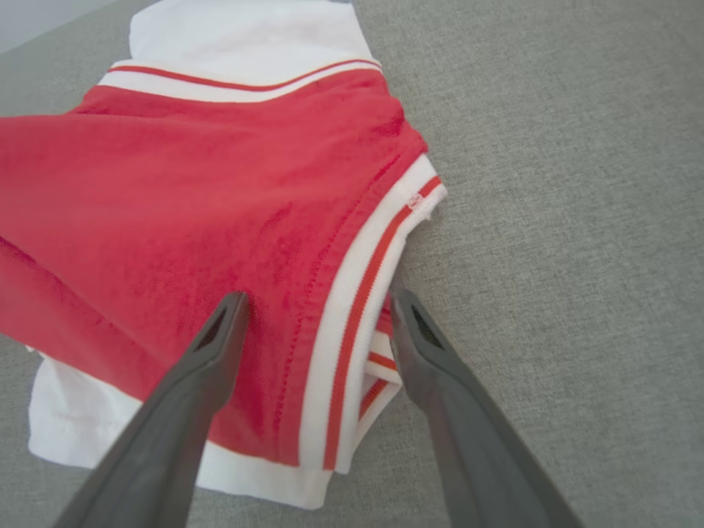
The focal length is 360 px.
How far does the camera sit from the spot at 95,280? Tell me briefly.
The spot at 95,280 is at a depth of 4.9 in.
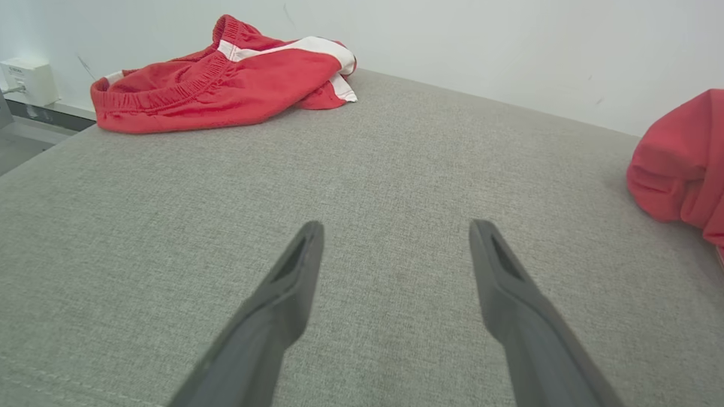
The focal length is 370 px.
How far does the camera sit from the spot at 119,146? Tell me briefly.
The spot at 119,146 is at a depth of 12.1 in.
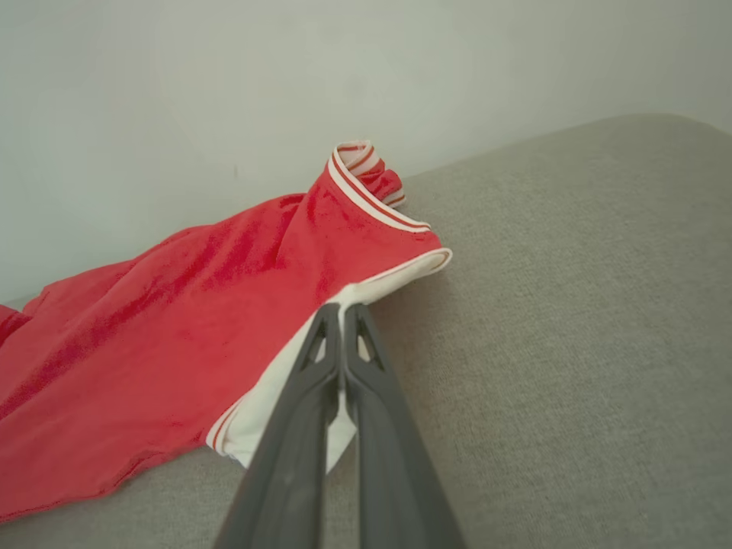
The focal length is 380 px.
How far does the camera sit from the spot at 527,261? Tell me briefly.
The spot at 527,261 is at a depth of 10.2 in.
